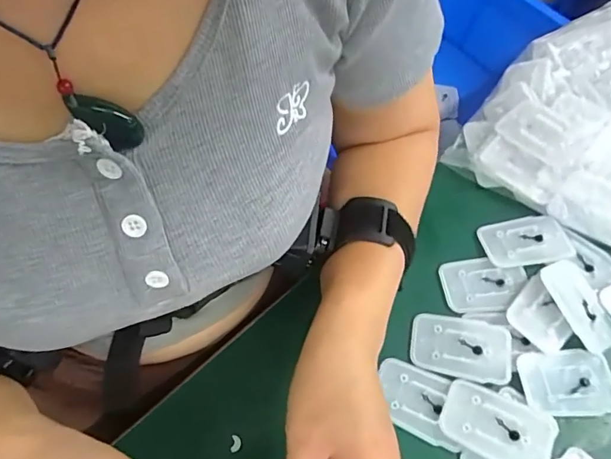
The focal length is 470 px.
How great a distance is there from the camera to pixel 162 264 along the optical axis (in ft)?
0.737

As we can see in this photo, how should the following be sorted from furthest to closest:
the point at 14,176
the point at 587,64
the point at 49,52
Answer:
the point at 587,64 > the point at 14,176 > the point at 49,52

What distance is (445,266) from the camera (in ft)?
1.291

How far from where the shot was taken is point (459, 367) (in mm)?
348

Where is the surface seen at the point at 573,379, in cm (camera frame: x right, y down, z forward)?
(19.2, 10.7, 35.1)

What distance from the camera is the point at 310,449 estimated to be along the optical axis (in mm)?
237

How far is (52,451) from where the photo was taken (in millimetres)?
228

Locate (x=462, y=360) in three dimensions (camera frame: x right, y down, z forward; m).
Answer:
(0.113, 0.095, 0.350)

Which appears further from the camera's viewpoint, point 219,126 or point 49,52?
point 219,126

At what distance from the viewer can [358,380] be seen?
24.3 cm

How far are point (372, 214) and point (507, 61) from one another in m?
0.594

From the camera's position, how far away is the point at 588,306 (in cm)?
37.4

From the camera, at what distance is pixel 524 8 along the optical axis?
742 mm

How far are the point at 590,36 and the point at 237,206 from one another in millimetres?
420

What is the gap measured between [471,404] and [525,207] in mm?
182

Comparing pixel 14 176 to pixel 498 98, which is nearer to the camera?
pixel 14 176

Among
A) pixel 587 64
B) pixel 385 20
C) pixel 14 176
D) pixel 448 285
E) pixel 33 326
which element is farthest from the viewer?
pixel 587 64

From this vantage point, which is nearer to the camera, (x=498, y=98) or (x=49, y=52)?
(x=49, y=52)

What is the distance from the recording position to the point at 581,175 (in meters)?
0.394

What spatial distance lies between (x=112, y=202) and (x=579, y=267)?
0.361 metres

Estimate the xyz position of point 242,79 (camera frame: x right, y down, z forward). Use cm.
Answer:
(-2.8, -6.6, 20.3)

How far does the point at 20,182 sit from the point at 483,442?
12.51 inches

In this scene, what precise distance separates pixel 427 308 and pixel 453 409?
0.077m
